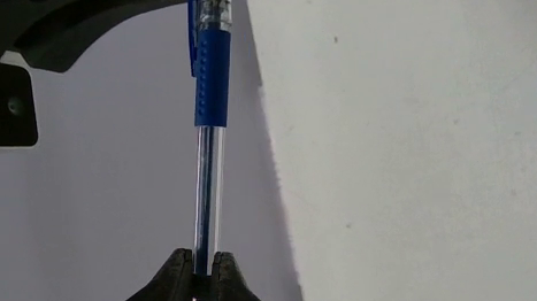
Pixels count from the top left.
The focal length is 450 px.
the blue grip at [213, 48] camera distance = 5 in
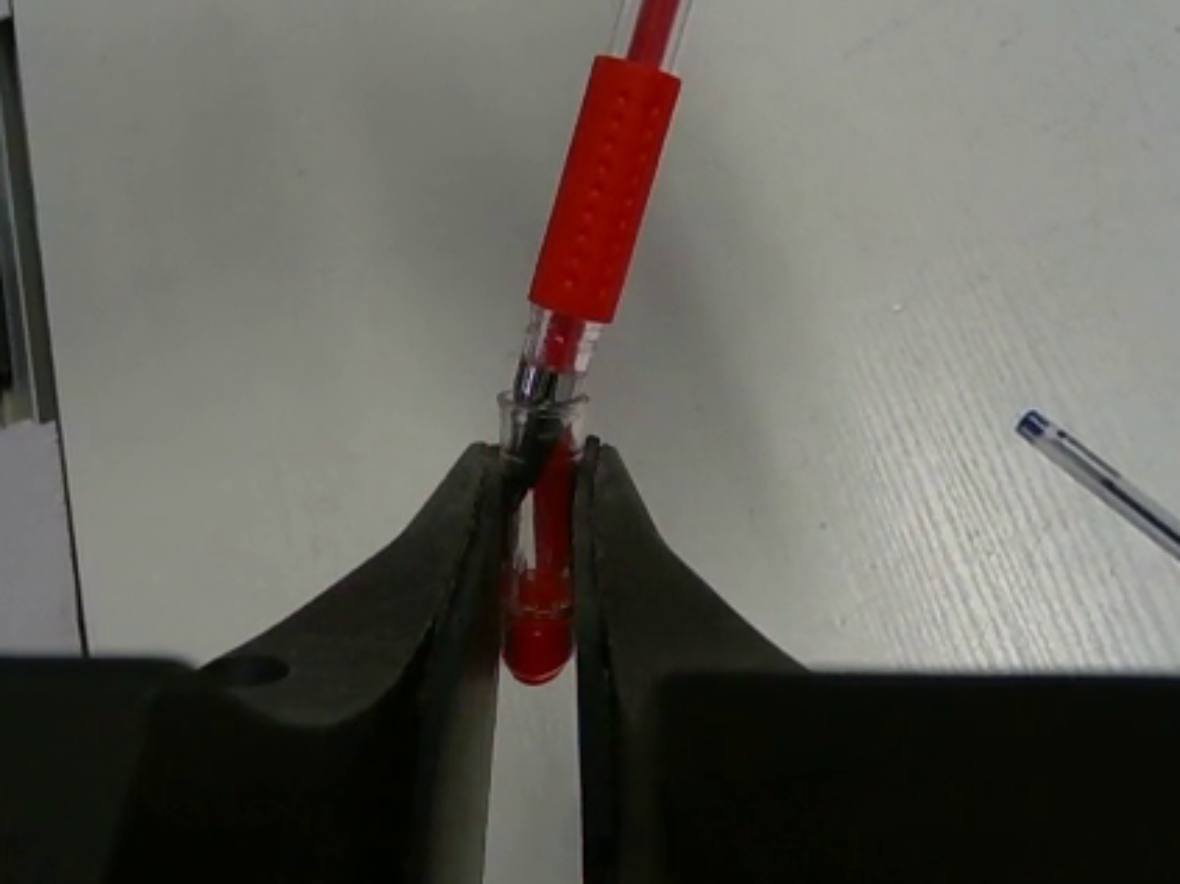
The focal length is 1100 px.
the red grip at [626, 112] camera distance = 5 in
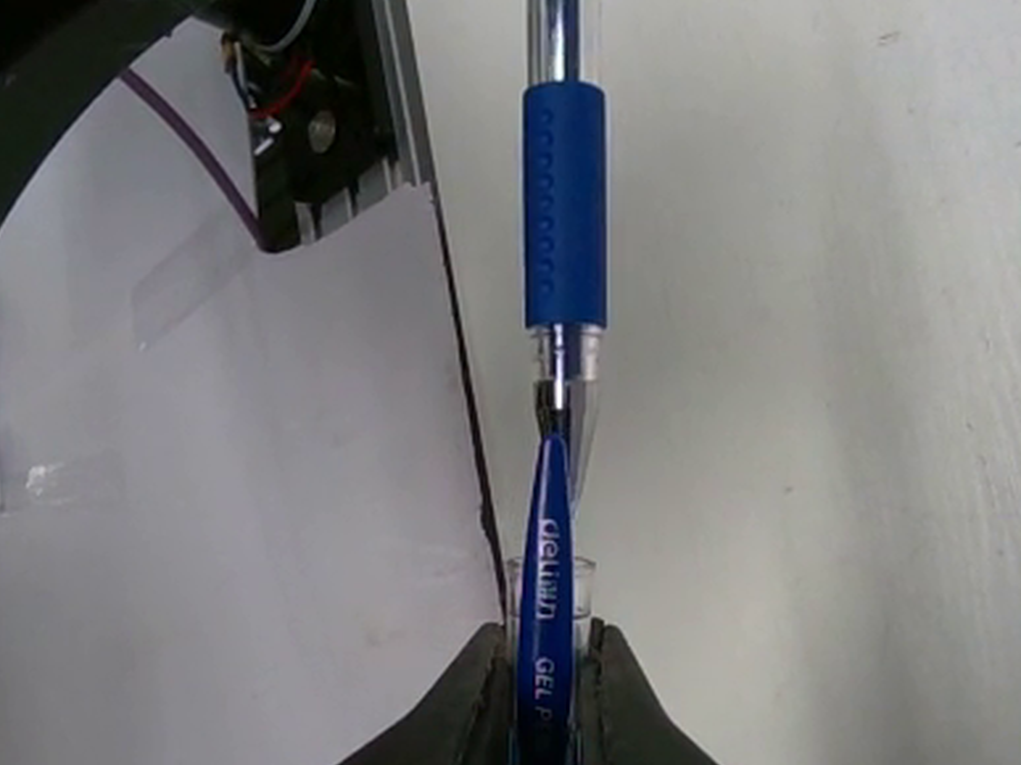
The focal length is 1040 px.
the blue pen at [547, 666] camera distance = 5 in
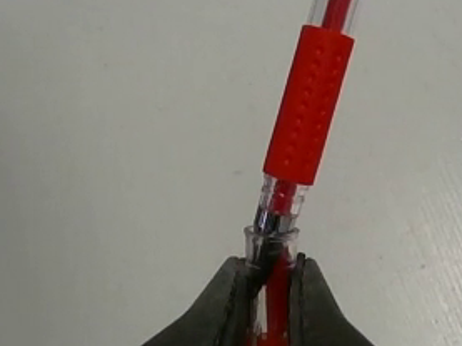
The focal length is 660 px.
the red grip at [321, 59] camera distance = 5 in
